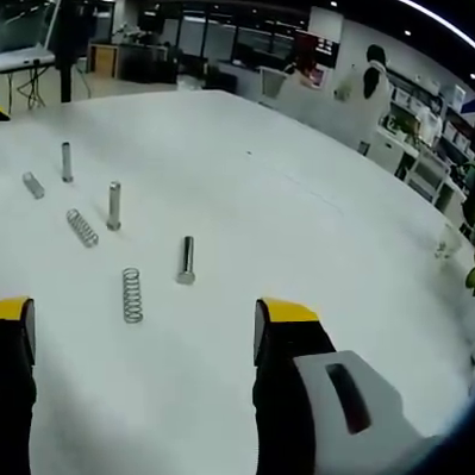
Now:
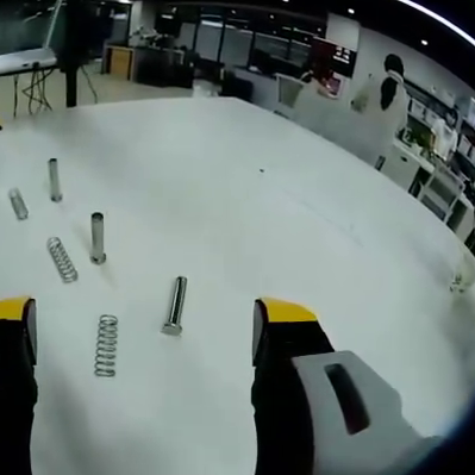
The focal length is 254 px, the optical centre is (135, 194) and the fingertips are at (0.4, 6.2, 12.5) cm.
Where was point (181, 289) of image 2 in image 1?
[190, 246]
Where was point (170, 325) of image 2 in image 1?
[184, 273]
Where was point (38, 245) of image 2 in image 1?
[57, 219]
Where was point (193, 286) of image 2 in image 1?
[200, 244]
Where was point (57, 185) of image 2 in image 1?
[69, 166]
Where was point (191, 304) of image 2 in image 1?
[199, 258]
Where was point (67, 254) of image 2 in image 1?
[86, 222]
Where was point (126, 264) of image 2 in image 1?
[140, 229]
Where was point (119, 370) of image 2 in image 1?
[145, 315]
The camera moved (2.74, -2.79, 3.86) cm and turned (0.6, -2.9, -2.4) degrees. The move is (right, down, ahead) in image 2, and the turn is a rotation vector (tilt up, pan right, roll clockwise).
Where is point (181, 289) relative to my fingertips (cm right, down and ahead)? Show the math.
Same point in image 1: (190, 246)
Lens distortion: too large to triangulate
Depth ≈ 22.4 cm
Right of the camera ≈ 4.4 cm
Down from the camera ≈ 9.0 cm
From the fingertips = (right, down, depth) − fingertips = (4.4, 9.0, 22.4) − (0.4, 6.2, 12.5) = (4.0, 2.8, 9.9) cm
Between the fingers? no
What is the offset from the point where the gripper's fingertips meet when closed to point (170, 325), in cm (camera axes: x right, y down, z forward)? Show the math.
Same point in image 1: (184, 273)
Lens distortion: too large to triangulate
Depth ≈ 19.1 cm
Right of the camera ≈ 3.0 cm
Down from the camera ≈ 11.0 cm
From the fingertips = (right, down, depth) − fingertips = (3.0, 11.0, 19.1) − (0.4, 6.2, 12.5) = (2.6, 4.8, 6.6) cm
Between the fingers? no
